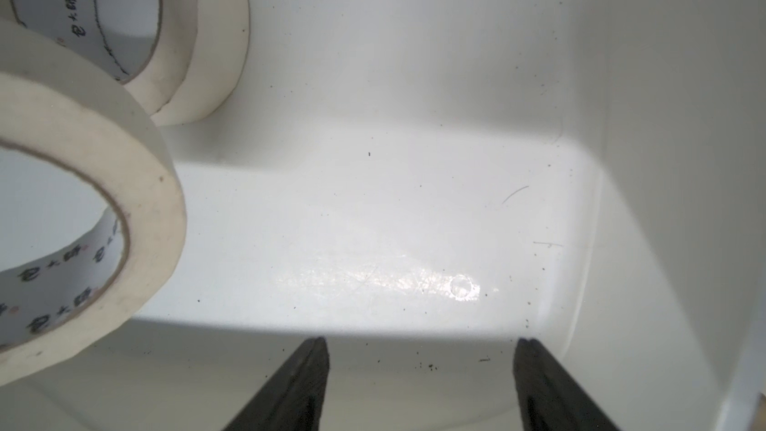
### Alignment to the roll seen at (77, 130), two components please: lateral and vertical.
(A) right by 3.4 inches, then up by 2.5 inches (B) right by 3.4 inches, then down by 2.5 inches (C) left by 3.4 inches, then up by 2.5 inches (D) left by 3.4 inches, then down by 2.5 inches
(C)

### How far in front of the end effector tip, along its axis, is the roll seen at (77, 130)?
0.4 inches.

